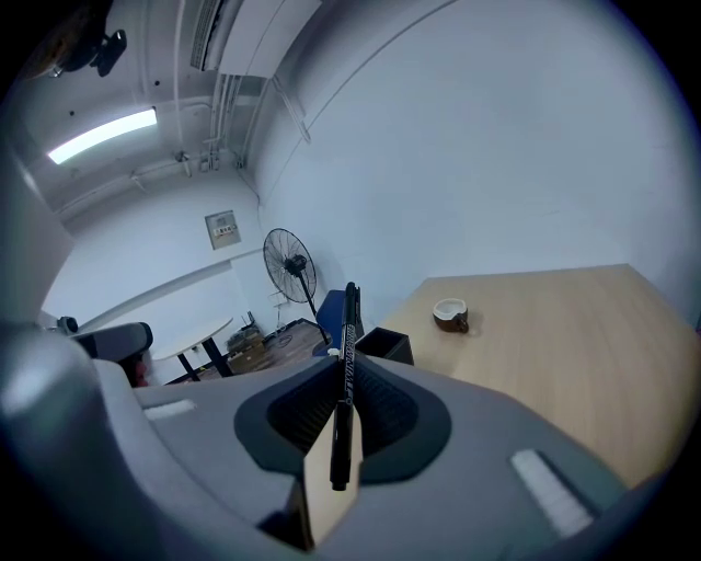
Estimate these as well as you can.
From where this photo was taken, how far away is the cup at 449,316, in meters? Format: JSON
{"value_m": 0.45}
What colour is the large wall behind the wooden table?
The wall is white.
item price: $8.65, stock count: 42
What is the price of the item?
It is $8.65.
How far away from the viewer does the point at 422,348 sit, in meters? Format: JSON
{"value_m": 0.43}
Say the depth of the point at 464,171. In meters, please. Format: JSON
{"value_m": 0.61}
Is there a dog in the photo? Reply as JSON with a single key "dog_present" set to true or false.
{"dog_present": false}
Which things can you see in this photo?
I can see a gripper holding a black pen, a wooden table with a cup on it, a small black box, a standing fan, a round table and a ceiling light.
